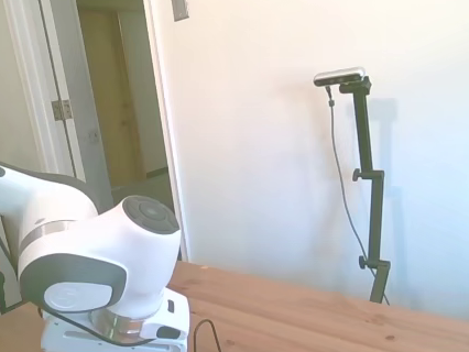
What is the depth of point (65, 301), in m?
0.455
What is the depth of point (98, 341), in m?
0.578
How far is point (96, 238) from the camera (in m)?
0.455
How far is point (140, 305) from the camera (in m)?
0.515
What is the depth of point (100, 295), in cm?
46.2
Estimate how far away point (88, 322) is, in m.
0.557
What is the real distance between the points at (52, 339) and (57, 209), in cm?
19.3
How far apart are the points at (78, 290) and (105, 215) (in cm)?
8.4
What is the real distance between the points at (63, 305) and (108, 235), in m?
0.087
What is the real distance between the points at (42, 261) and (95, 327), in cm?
16.4
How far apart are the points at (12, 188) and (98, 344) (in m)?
0.236
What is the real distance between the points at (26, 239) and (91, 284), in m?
0.089
